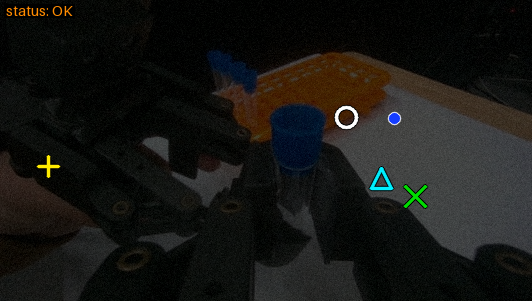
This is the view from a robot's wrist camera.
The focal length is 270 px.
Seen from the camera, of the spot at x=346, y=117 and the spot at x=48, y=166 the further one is the spot at x=346, y=117.
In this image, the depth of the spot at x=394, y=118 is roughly 381 mm.
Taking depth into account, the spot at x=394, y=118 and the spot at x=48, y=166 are 385 mm apart.
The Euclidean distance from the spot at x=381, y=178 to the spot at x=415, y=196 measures 38 mm.
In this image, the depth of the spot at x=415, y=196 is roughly 279 mm.
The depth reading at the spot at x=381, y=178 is 301 mm.
